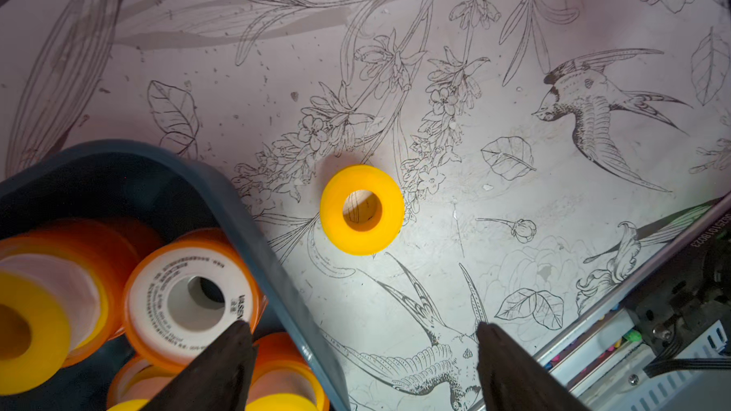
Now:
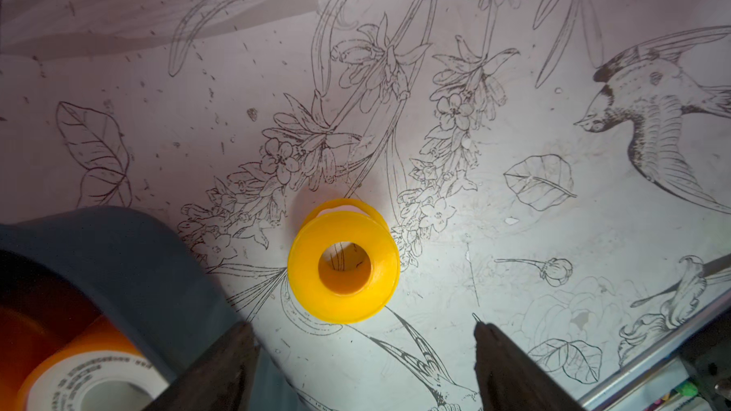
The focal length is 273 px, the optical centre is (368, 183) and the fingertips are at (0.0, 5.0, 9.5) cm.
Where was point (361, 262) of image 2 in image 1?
[372, 216]
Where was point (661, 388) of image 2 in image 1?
[612, 336]
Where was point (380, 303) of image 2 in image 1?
[390, 240]
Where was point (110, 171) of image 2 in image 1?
[183, 134]
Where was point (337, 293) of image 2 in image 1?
[358, 231]
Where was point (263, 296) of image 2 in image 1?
[293, 242]
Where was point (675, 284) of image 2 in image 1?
[616, 245]
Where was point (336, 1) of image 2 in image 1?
[359, 18]
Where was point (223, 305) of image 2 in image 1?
[266, 246]
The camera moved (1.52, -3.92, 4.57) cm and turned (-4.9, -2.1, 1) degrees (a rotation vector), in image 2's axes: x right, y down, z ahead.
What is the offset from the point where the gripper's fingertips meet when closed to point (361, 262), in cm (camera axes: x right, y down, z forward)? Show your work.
Same point in image 1: (372, 216)
Lens distortion: small
Without the rotation = (372, 216) rotated by (4.9, 2.1, -1) degrees = (382, 192)
Parallax in y = 192 - 262 = -70 px
Pixels from centre = 192 - 183 = 9 px
Depth = (focal length * move down - pixels from centre * move ahead) / parallax = (273 * (-3.92) - 9 * 4.57) / (-70) = (-1070.16 - 41.13) / (-70) = -1111.29 / (-70) = 15.9 cm
Right of the camera ≈ -0.4 cm
Down from the camera ≈ 4.3 cm
Offset = (right, down, depth) - fingertips = (-0.4, 4.3, 15.9) - (0.0, 5.0, 9.5) = (-0.4, -0.7, 6.4) cm
Between the fingers? no
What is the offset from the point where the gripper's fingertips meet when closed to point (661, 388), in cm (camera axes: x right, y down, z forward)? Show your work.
Same point in image 1: (612, 336)
Lens distortion: small
Without the rotation = (612, 336) rotated by (4.9, 2.1, -1) degrees = (622, 307)
Parallax in y = 307 - 388 = -81 px
Pixels from centre = 307 - 183 = 124 px
Depth = (focal length * move down - pixels from centre * move ahead) / parallax = (273 * (-3.92) - 124 * 4.57) / (-81) = (-1070.16 - 566.68) / (-81) = -1636.84 / (-81) = 20.2 cm
Right of the camera ≈ 21.8 cm
Down from the camera ≈ 14.2 cm
Offset = (right, down, depth) - fingertips = (21.8, 14.2, 20.2) - (0.0, 5.0, 9.5) = (21.8, 9.2, 10.7) cm
Between the fingers? no
